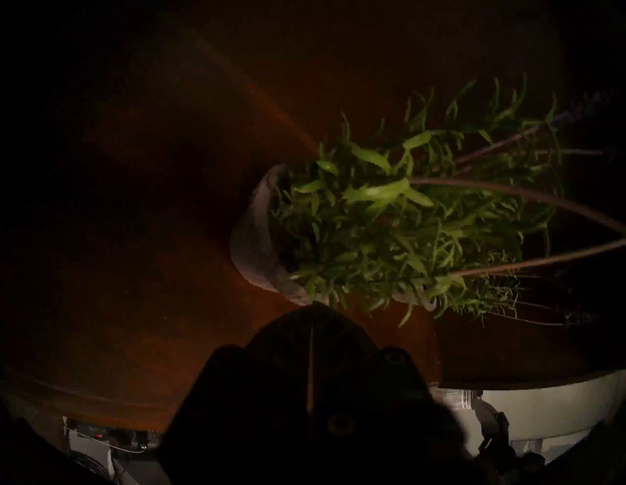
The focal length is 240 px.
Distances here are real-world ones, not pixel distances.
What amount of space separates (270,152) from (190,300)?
0.155 m

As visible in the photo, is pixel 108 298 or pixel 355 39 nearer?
pixel 108 298

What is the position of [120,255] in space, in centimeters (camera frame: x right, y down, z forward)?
(-10.7, 0.7, 12.0)

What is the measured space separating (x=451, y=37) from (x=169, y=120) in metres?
0.233

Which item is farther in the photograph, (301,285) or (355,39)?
(355,39)

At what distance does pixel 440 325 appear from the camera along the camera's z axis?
0.596m

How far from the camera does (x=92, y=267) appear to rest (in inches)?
4.24

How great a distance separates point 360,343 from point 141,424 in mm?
139

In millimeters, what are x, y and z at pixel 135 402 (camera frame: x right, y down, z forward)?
(-98, 88, 109)

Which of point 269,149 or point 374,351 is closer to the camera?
point 374,351

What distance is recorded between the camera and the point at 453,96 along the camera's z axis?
20.8 centimetres

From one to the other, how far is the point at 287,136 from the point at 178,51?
12.9 centimetres

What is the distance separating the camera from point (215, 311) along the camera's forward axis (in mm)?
158

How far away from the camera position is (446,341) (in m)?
0.596

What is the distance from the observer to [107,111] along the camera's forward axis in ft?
0.397

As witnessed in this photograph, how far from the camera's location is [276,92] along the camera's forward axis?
23.2 cm

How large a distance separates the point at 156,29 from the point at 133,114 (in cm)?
9.2

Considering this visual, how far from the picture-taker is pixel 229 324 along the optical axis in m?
0.164

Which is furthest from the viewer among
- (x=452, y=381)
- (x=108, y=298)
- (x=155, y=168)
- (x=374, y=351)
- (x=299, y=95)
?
(x=452, y=381)

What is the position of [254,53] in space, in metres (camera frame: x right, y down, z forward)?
(-0.053, -0.177, 0.198)

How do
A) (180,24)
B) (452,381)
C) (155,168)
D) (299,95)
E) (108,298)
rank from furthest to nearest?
(452,381) → (299,95) → (180,24) → (155,168) → (108,298)

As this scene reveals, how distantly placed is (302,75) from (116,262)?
0.222m

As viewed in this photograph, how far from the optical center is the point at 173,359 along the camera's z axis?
13.1 cm
